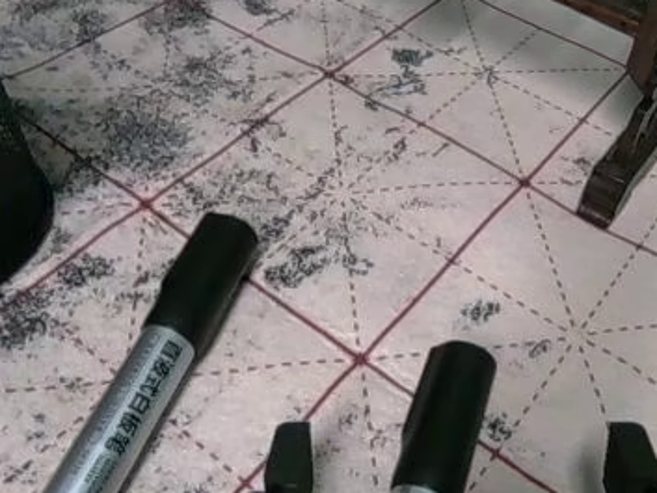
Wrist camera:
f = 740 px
is the camera less than 10 cm away from the point at [335, 477]
Yes or no?
=> No.
Give me the depth of the point at [30, 159].
=> 25.8 cm.
Work out how far the point at [205, 263] is from the camera's viewpoint.
=> 23.2 cm.
Checking: how far is the point at [259, 473] from my camera right now?
=> 20.7 cm.
